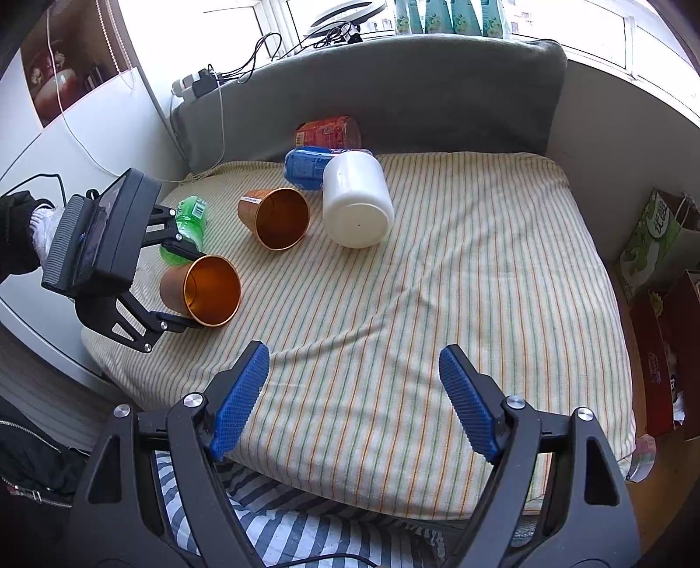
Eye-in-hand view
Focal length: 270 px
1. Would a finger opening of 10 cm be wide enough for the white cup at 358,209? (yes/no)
Yes.
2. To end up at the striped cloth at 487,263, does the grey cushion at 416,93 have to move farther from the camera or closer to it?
Closer.
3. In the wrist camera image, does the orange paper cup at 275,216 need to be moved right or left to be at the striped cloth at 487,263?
Right.
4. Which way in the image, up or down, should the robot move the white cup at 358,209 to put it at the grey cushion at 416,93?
Up.
